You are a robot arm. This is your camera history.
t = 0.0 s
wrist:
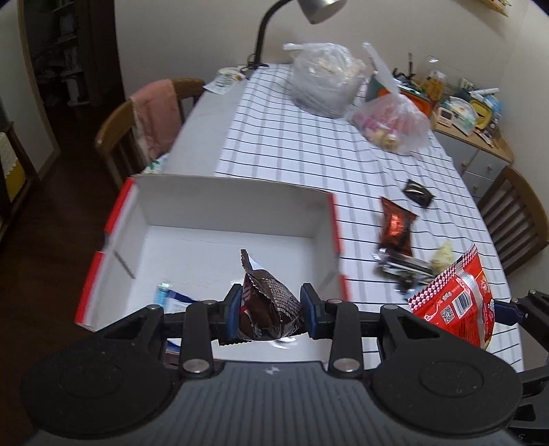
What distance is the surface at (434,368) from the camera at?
51 mm
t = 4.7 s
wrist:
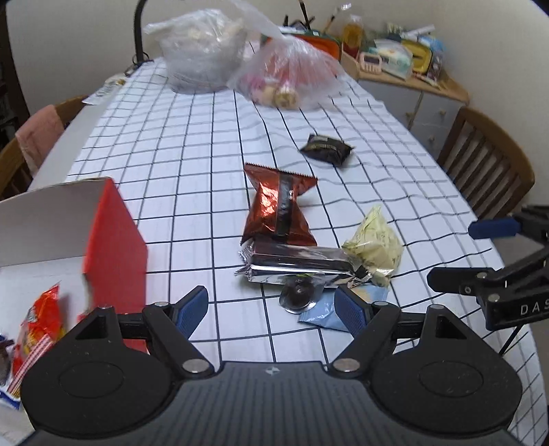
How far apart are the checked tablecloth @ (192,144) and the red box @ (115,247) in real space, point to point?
269 mm
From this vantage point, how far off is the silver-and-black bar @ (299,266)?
237 mm
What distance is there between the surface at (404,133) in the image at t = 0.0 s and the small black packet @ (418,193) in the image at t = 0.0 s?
191 mm
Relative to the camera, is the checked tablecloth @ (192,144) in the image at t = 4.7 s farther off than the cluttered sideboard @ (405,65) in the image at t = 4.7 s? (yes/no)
No
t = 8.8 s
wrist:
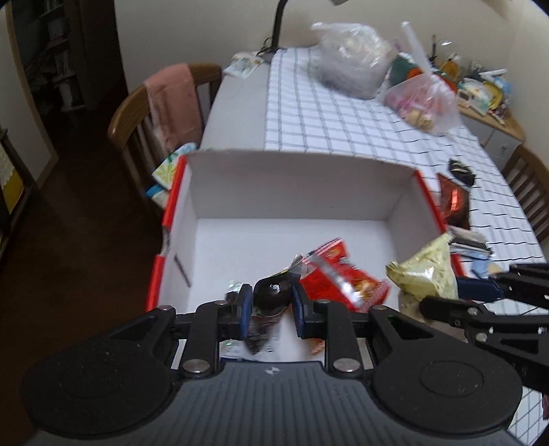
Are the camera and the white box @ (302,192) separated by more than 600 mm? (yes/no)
No
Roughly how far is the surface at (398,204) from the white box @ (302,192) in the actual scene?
140 mm
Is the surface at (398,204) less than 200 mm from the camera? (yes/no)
No
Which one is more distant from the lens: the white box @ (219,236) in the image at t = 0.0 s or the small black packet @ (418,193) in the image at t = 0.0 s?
The small black packet
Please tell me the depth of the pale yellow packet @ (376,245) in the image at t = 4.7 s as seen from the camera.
237 mm
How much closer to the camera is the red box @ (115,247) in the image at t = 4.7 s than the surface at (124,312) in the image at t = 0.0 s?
125 mm
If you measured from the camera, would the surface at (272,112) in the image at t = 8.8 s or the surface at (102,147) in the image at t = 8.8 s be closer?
The surface at (272,112) in the image at t = 8.8 s
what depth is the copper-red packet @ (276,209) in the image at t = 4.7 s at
261 mm
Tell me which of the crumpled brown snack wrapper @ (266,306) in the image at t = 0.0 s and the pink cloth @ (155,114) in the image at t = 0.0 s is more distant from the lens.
The pink cloth
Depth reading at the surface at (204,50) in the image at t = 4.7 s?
450 mm
